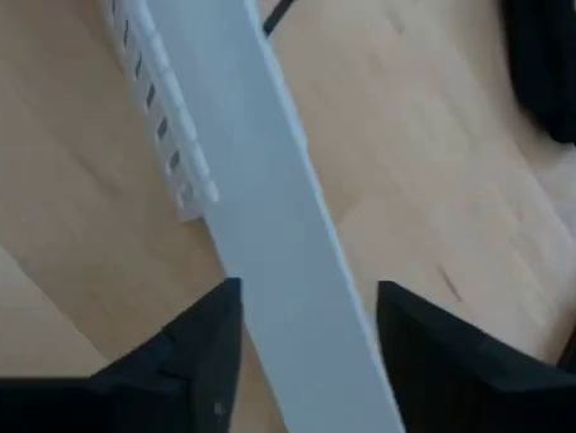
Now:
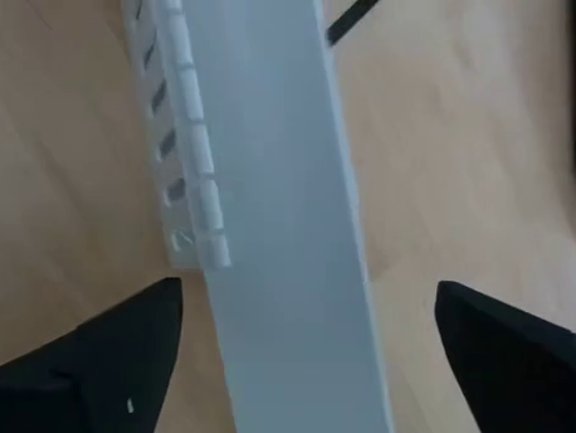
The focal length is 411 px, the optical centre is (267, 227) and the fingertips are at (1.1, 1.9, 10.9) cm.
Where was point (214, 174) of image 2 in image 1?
[198, 138]
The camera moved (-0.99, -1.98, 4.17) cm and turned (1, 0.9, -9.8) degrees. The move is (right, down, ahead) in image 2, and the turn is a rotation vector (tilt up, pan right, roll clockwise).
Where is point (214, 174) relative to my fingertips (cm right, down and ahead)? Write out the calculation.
Same point in image 1: (198, 138)
Lens distortion: small
Corrected for the turn = (198, 138) rotated by (-1, -0.9, 9.8) degrees = (207, 134)
Disparity in y = 134 - 174 = -40 px
Pixels from centre = 134 - 227 = -93 px
Depth = (focal length × move down - pixels from centre × move ahead) / disparity = (411 × (-1.98) - (-93) × 4.17) / (-40) = (-813.78 - (-387.81)) / (-40) = -425.97 / (-40) = 10.6 cm
Right of the camera = (x - centre x) × depth / focal length = (214 - 267) × 10.6 / 411 = -1.4 cm
Down from the camera = (y - centre y) × depth / focal length = (174 - 227) × 10.6 / 411 = -1.4 cm
From the fingertips = (right, down, depth) - fingertips = (-1.4, -1.4, 10.6) - (1.1, 1.9, 10.9) = (-2.5, -3.3, -0.3) cm
Is that point where the fingertips would close? no
